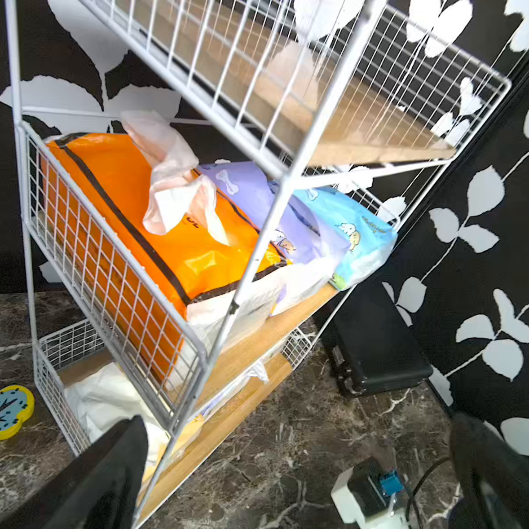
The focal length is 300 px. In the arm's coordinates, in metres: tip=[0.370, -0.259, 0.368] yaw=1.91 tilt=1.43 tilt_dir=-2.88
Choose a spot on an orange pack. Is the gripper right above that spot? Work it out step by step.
Orange pack: pixel (193, 266)
Spot straight below the gripper: below the image
Gap right in the image ~ -0.053 m
Gap up in the image ~ 0.083 m
Image right, in the arm's axes = (cos(yaw), sin(yaw)) = (cos(1.91), sin(1.91)) = (-0.333, 0.943)
Image up, in the arm's axes = (-sin(yaw), cos(yaw)) = (-0.943, -0.333)
Move = gap right * image right + gap up * image up = -0.053 * (-0.333, 0.943) + 0.083 * (-0.943, -0.333) = (-0.061, -0.078) m
New position = tip + move = (0.370, -0.259) + (-0.061, -0.078) = (0.309, -0.337) m
Length of the move = sqrt((-0.061)**2 + (-0.078)**2) = 0.099 m
Lined up (within 0.02 m)? 0.099 >= 0.02, so no
